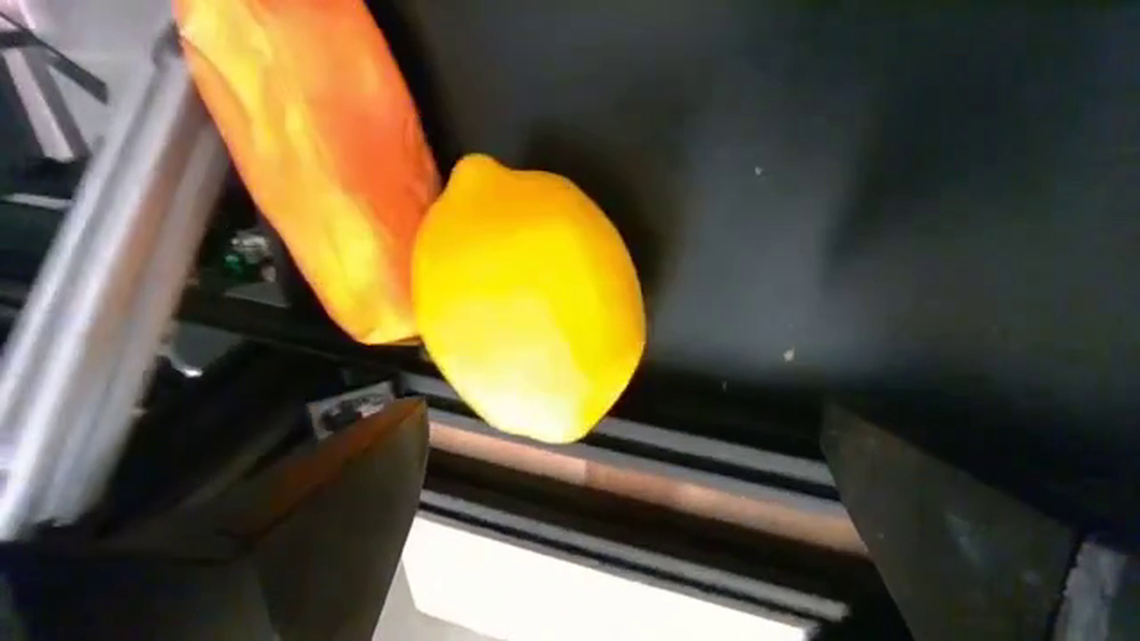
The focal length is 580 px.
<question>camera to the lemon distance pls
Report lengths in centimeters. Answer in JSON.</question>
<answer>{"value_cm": 12.6}</answer>
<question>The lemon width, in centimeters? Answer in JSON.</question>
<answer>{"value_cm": 5.7}</answer>
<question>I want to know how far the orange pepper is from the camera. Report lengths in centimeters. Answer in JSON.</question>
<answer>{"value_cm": 12.9}</answer>
